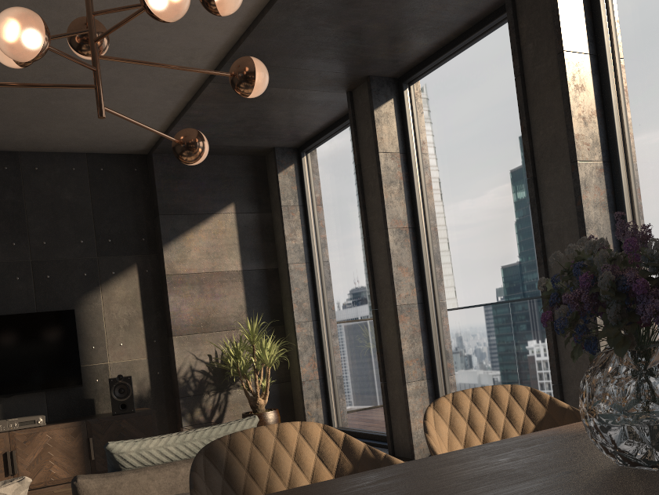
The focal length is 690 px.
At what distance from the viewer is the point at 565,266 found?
1109 mm

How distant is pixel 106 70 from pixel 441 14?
7.67 feet

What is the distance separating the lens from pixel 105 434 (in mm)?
5993

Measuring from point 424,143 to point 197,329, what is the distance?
2967mm

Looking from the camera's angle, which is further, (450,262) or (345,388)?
(345,388)

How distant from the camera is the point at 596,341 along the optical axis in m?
1.07

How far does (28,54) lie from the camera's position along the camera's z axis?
2631mm

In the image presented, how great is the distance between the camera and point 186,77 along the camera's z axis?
5.32 meters

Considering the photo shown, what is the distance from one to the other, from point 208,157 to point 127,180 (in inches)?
32.7

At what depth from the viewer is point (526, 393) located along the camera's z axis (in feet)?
6.49

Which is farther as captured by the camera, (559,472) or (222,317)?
(222,317)

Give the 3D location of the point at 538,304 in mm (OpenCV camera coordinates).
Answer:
(1343, 366, 4394)

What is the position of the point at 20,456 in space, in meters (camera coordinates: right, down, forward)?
(-2.56, 1.73, 5.66)

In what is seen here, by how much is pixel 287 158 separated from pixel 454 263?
107 inches

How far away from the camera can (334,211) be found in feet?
22.2

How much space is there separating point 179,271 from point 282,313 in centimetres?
117

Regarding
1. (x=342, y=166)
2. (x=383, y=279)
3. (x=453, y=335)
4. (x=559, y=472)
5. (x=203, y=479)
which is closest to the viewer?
(x=559, y=472)

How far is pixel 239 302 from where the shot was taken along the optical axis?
7.11 metres

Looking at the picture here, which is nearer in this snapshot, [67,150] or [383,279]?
[383,279]

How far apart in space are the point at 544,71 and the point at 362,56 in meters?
1.58

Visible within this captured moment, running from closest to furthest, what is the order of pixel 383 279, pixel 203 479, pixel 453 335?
pixel 203 479
pixel 453 335
pixel 383 279

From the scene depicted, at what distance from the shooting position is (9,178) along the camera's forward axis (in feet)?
21.4

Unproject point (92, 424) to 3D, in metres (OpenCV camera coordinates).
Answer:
(-2.07, 1.54, 5.96)
